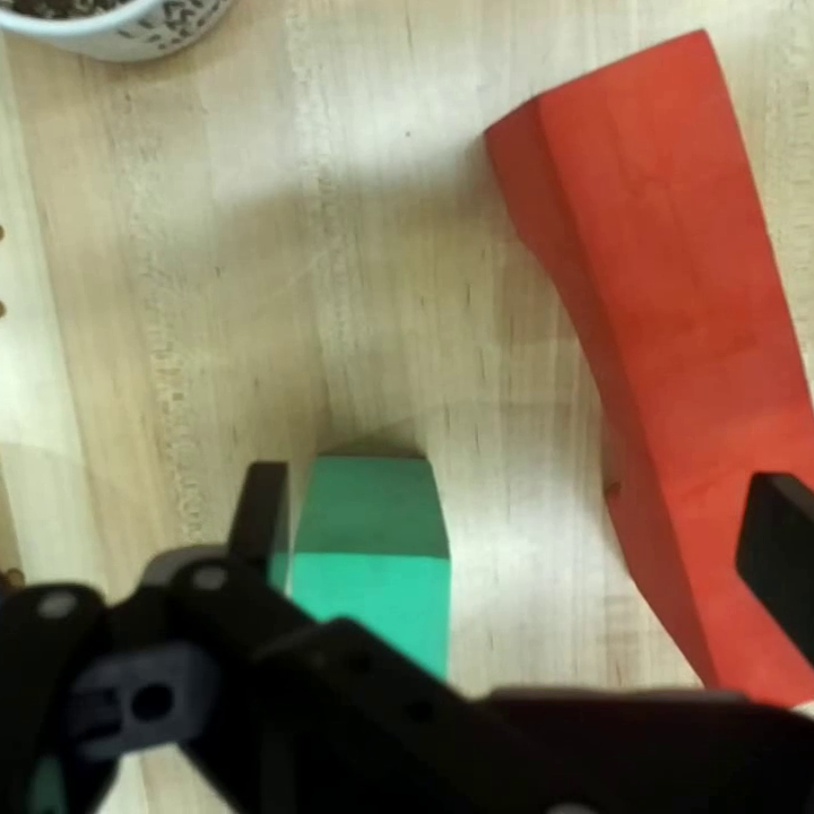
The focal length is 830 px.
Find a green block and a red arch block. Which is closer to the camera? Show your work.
Green block: at (372, 550), depth ≈ 19.0 cm
Red arch block: at (618, 156), depth ≈ 16.4 cm
Compare the depths: 16.4 < 19.0
Closer to the camera: red arch block
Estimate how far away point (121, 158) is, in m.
0.238
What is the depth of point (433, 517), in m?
0.212
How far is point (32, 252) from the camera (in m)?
0.245
